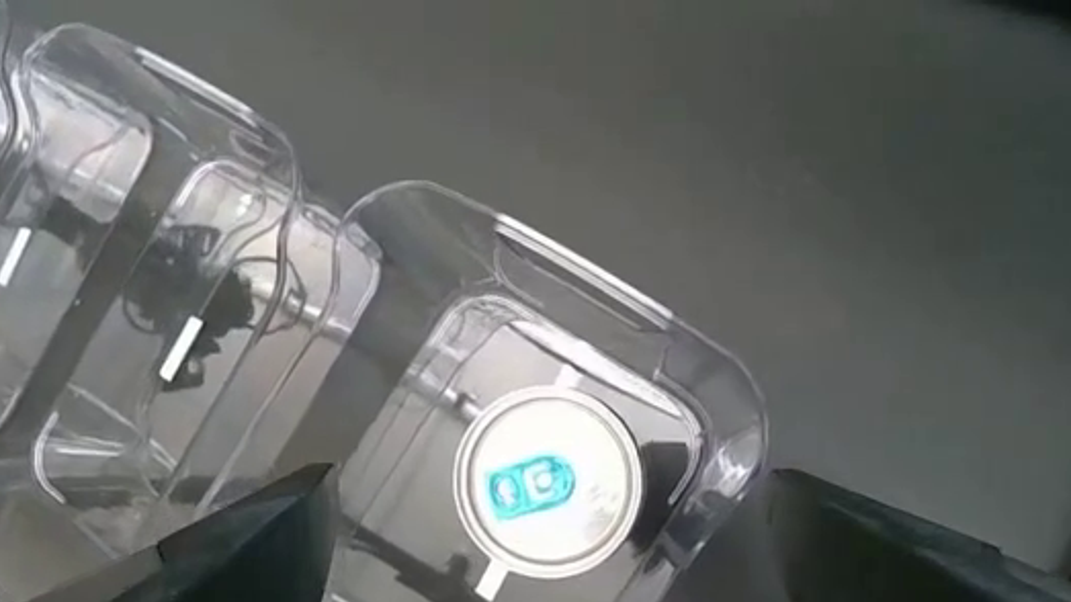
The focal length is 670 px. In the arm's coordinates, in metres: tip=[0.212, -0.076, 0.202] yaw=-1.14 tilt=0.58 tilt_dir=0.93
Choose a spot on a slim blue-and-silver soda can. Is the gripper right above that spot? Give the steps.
Slim blue-and-silver soda can: at (547, 482)
Where the gripper would land: (613, 481)
Error right in the picture ≈ -0.018 m
Error up in the picture ≈ -0.001 m
Picture right, in the arm's axes = (cos(yaw), sin(yaw)) = (cos(-1.14), sin(-1.14)) = (0.418, -0.909)
Picture up, in the arm's axes = (-sin(yaw), cos(yaw)) = (0.909, 0.418)
Move = error right * picture right + error up * picture up = -0.018 * (0.418, -0.909) + (-0.001) * (0.909, 0.418) = (-0.008, 0.016) m
New position = tip + move = (0.212, -0.076) + (-0.008, 0.016) = (0.204, -0.060) m
Distance to move = sqrt((-0.008)^2 + 0.016^2) = 0.018 m
Lined up (within 0.02 m)? 0.018 < 0.02, so yes
